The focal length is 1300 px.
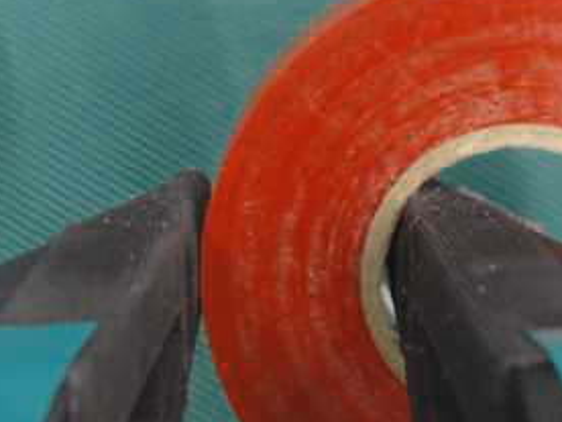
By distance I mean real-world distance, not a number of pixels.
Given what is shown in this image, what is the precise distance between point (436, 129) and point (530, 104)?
0.40 inches

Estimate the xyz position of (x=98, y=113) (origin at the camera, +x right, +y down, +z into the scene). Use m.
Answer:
(-0.028, -0.015, 0.200)

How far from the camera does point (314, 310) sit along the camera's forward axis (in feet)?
0.466

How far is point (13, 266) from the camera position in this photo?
12.3cm

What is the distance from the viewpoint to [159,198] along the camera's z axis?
0.490 ft

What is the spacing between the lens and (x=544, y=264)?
0.120 m

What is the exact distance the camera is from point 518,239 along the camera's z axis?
0.127m

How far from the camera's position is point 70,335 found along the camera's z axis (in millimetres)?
101

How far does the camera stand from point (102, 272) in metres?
0.122

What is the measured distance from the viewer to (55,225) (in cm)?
20.2

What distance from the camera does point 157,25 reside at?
0.198m

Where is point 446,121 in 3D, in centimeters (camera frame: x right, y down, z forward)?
(1.8, -0.9, 13.7)

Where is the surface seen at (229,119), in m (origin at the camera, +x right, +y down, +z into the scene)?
(-0.008, -0.014, 0.200)
